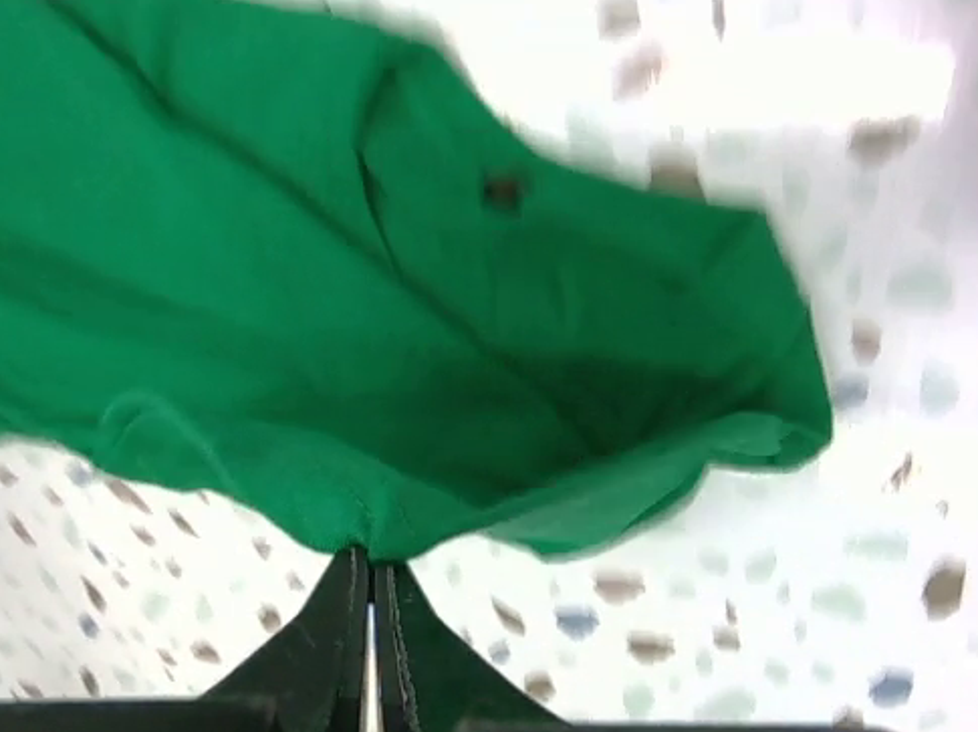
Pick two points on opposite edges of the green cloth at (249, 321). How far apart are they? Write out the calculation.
True span: about 22.3 cm
Edge pixels: (193, 489), (351, 21)
Span in pixels = sqrt((351 - 193)^2 + (489 - 21)^2) = 494 px
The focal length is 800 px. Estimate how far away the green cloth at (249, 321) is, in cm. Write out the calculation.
Distance = focal length * true span / span in pixels = 800 * 22.3 / 494 = 36.1 cm
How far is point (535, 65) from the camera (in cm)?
28.2
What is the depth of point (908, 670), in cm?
29.9
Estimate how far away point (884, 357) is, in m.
0.268
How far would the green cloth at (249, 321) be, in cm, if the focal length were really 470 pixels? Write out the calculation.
Distance = focal length * true span / span in pixels = 470 * 22.3 / 494 = 21.2 cm
